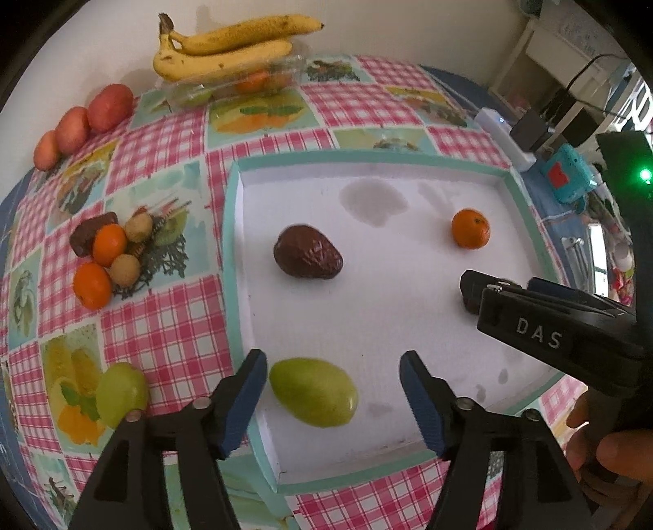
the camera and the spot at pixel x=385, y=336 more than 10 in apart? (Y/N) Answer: N
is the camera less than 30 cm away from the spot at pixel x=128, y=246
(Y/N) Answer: Y
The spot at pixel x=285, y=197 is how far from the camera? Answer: 19.5 cm
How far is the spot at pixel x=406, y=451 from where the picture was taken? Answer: 14.3 cm
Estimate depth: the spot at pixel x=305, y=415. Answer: 13.2 cm
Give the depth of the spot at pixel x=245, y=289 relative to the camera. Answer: 16.8 cm
